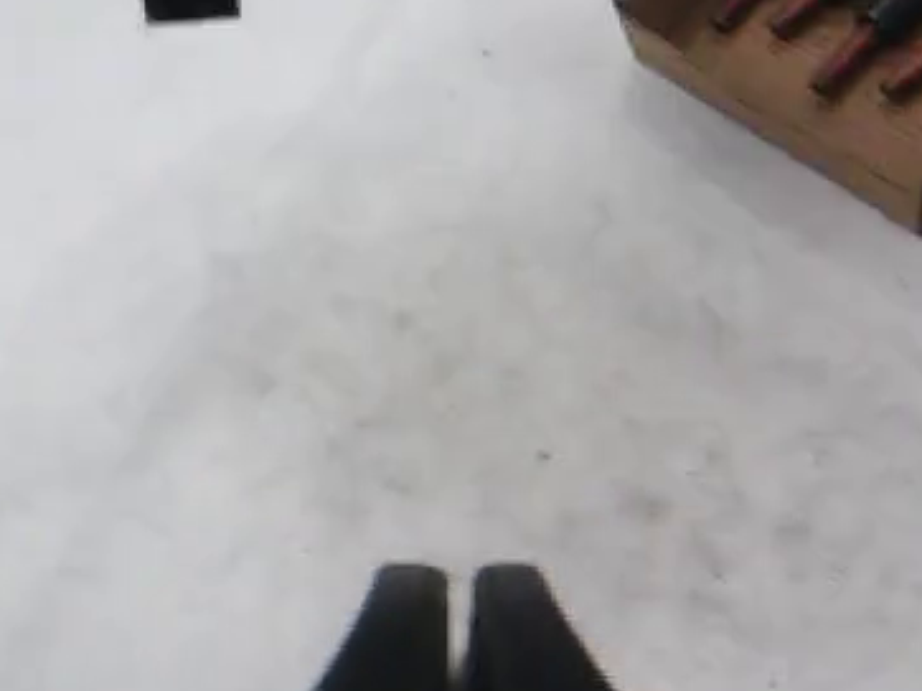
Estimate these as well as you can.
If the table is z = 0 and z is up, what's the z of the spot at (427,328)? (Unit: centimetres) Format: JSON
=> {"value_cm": 0.0}
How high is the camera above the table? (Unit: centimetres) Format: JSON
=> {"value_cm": 43.0}
